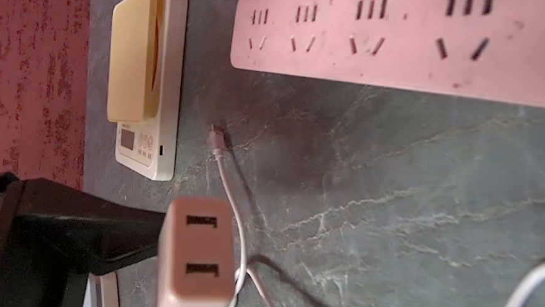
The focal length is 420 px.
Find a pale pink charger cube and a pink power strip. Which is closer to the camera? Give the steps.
Pale pink charger cube: pixel (195, 259), depth ≈ 15.5 cm
Pink power strip: pixel (492, 44), depth ≈ 13.4 cm
Comparison: 13.4 < 15.5
Closer: pink power strip
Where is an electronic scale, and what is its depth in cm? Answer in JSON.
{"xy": [148, 76], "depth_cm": 38.9}
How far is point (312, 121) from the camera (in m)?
0.244
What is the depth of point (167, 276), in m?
0.151
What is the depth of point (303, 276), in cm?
24.3
